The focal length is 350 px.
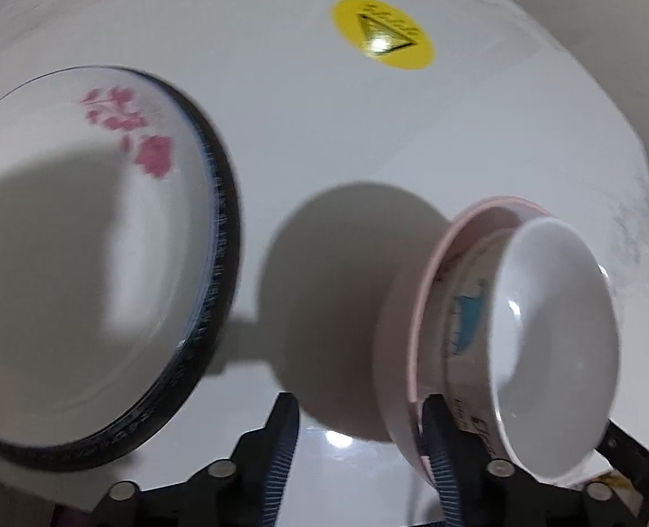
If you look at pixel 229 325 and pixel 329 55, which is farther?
pixel 329 55

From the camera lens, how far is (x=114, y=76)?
131 millimetres

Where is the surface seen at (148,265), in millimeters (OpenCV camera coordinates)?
(-84, -1, 151)

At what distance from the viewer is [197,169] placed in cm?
14.2

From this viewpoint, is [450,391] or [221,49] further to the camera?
[221,49]

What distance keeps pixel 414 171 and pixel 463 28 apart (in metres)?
0.24

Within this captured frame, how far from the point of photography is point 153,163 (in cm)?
14.9

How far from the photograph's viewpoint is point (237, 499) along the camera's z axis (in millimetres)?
67

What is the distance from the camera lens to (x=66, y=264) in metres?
0.14

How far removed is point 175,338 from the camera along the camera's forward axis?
0.13 m

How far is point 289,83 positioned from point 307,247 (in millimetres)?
115

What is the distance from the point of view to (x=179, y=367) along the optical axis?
131 millimetres

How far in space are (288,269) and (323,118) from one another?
10.3 cm

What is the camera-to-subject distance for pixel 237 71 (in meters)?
0.20

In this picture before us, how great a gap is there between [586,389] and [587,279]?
0.202 ft

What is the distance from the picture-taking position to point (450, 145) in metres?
0.25

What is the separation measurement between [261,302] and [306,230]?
0.05 metres

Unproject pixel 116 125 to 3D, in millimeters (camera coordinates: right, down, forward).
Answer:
(-106, -73, 144)

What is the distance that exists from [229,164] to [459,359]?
13.0 centimetres

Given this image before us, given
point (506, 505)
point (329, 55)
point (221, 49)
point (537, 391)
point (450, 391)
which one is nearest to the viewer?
point (506, 505)

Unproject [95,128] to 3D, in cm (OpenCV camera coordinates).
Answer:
(-11.9, -7.4, 14.2)

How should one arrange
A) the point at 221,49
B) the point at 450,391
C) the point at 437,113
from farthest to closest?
the point at 437,113
the point at 221,49
the point at 450,391
